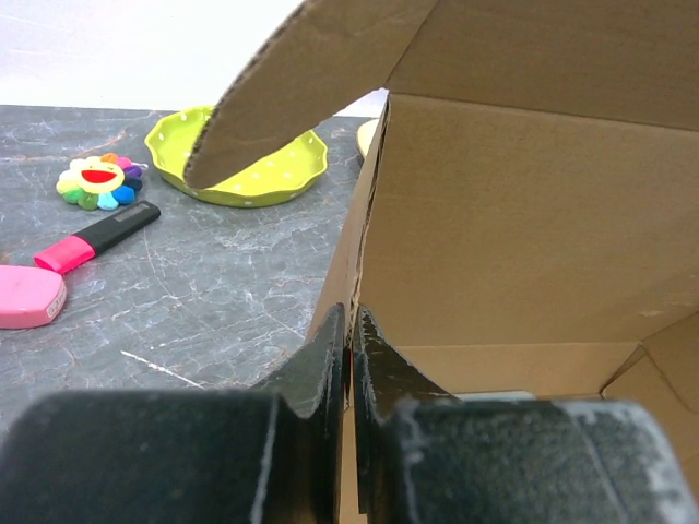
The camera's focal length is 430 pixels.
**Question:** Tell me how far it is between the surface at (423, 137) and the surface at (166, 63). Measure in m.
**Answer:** around 0.519 m

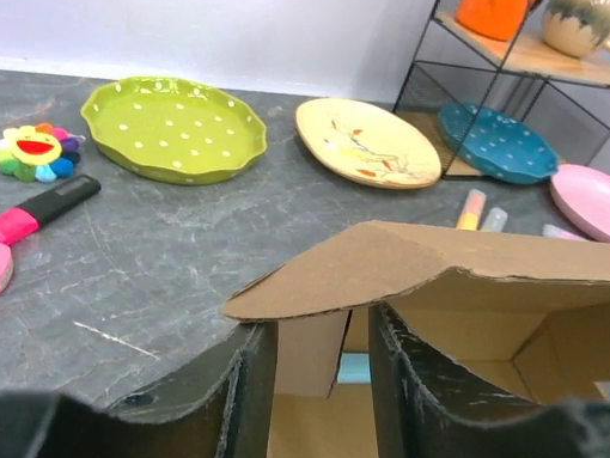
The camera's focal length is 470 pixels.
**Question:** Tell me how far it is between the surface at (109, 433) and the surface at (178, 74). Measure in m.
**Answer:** around 0.671 m

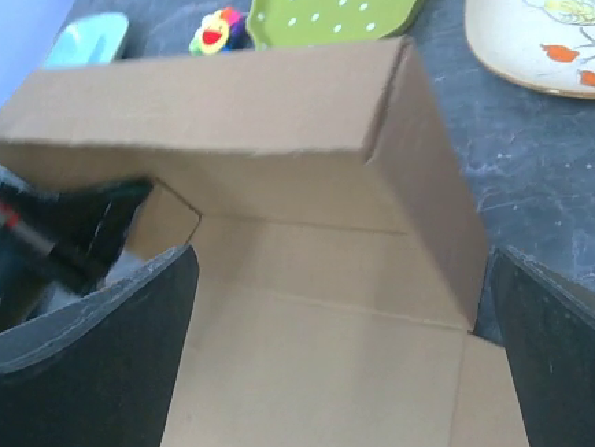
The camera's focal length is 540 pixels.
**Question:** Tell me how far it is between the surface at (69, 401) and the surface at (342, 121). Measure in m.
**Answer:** around 0.145 m

